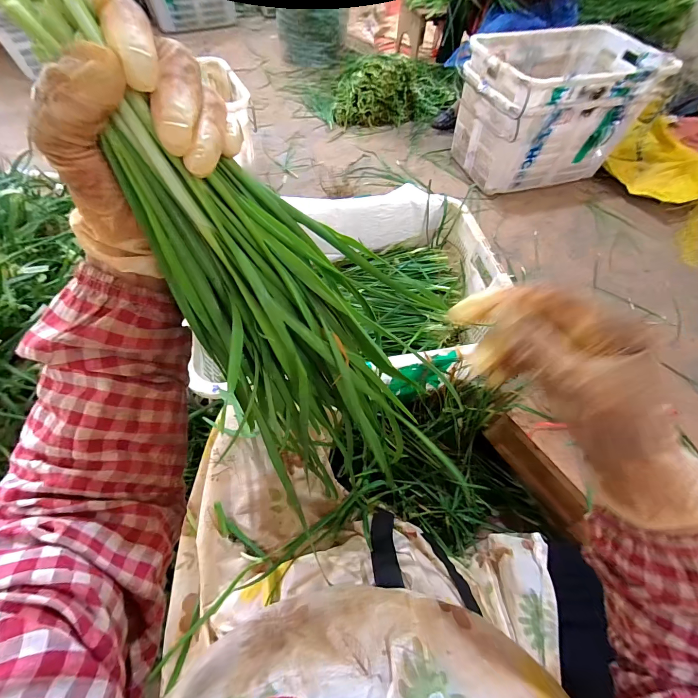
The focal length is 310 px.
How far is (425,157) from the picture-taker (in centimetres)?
153.2

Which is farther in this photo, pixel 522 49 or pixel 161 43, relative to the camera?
pixel 522 49

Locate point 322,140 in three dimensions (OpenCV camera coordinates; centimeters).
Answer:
(-12.9, -104.0, 157.0)

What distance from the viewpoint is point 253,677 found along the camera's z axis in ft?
0.673

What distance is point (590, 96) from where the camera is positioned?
1095 millimetres

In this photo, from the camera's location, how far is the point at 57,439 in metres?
0.196

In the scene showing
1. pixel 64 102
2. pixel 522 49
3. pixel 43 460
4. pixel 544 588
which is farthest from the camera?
pixel 522 49

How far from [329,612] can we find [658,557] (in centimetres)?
22.4

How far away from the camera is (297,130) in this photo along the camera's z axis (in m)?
1.646

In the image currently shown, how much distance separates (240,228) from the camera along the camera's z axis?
19.6cm

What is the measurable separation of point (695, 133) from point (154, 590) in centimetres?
263.8

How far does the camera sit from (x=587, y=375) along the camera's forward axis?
0.519 feet

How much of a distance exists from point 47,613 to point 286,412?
0.553ft

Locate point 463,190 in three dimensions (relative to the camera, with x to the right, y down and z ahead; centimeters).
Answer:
(48.8, -67.4, 133.4)

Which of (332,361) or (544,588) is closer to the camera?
(332,361)

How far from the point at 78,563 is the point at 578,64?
2.084m

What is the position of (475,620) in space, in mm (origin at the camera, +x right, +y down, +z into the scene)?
(111, 238, 275)

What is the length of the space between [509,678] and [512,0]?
7.118 ft

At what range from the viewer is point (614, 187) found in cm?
138.8

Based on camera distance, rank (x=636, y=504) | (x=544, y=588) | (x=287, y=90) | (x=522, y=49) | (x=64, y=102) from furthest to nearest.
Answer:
(x=287, y=90), (x=522, y=49), (x=544, y=588), (x=636, y=504), (x=64, y=102)

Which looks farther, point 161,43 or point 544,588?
point 544,588

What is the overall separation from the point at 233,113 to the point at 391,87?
899 mm

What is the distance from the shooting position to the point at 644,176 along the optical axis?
4.295ft
